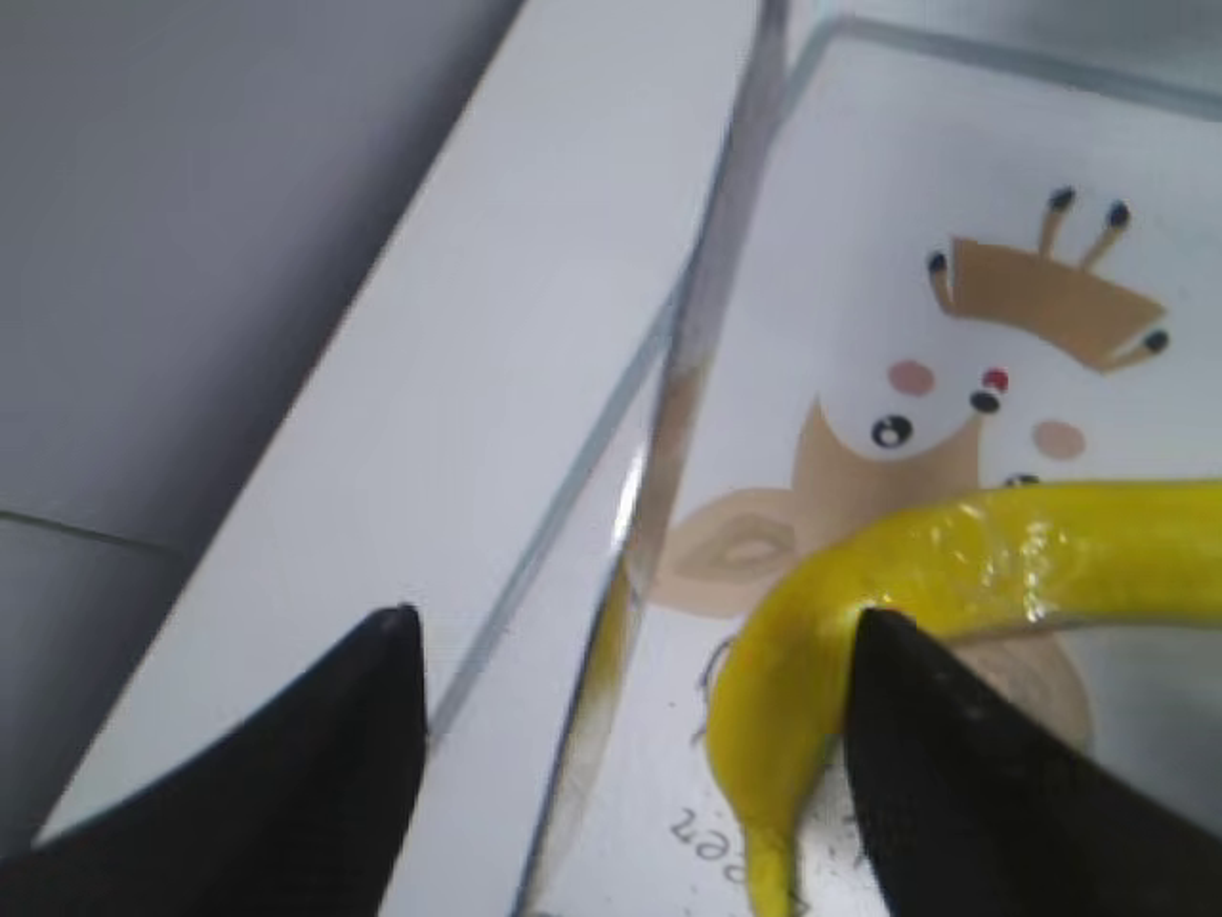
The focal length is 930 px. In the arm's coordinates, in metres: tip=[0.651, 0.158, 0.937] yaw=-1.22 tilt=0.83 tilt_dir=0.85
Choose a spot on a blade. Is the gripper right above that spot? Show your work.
Blade: pixel (676, 440)
Spot straight below the gripper: (893, 734)
Error right in the image ≈ -0.057 m
Error up in the image ≈ 0.088 m
Image right, in the arm's axes = (cos(yaw), sin(yaw)) = (cos(-1.22), sin(-1.22)) = (0.344, -0.939)
Image up, in the arm's axes = (-sin(yaw), cos(yaw)) = (0.939, 0.344)
Move = error right × image right + error up × image up = -0.057 × (0.344, -0.939) + 0.088 × (0.939, 0.344) = (0.063, 0.084) m
Target = tip + move = (0.651, 0.158) + (0.063, 0.084) = (0.714, 0.242) m
Length of the move = √(0.063² + 0.084²) = 0.105 m
Lined up (within 0.02 m)? 0.105 ≥ 0.02, so no
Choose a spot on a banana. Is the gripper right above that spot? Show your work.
Banana: pixel (915, 572)
Spot straight below the gripper: (893, 734)
Error right in the image ≈ 0.013 m
Error up in the image ≈ 0.037 m
Image right, in the arm's axes = (cos(yaw), sin(yaw)) = (cos(-1.22), sin(-1.22)) = (0.344, -0.939)
Image up, in the arm's axes = (-sin(yaw), cos(yaw)) = (0.939, 0.344)
Move = error right × image right + error up × image up = 0.013 × (0.344, -0.939) + 0.037 × (0.939, 0.344) = (0.039, 0.001) m
Target = tip + move = (0.651, 0.158) + (0.039, 0.001) = (0.690, 0.159) m
Length of the move = √(0.039² + 0.001²) = 0.039 m
Lined up (within 0.02 m)? 0.039 ≥ 0.02, so no
